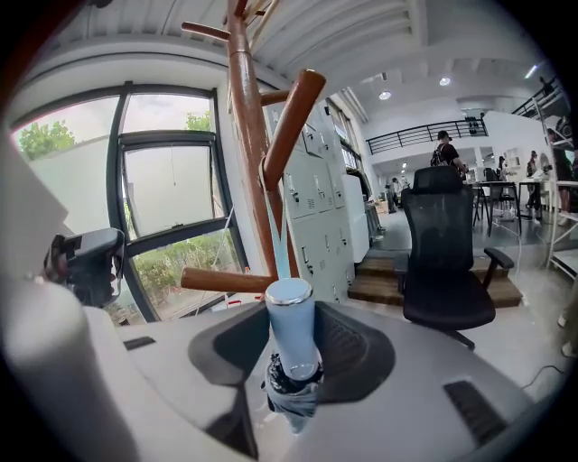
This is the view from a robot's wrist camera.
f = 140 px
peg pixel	[292, 112]
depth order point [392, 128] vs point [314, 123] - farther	point [392, 128]
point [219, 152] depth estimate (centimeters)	106.0
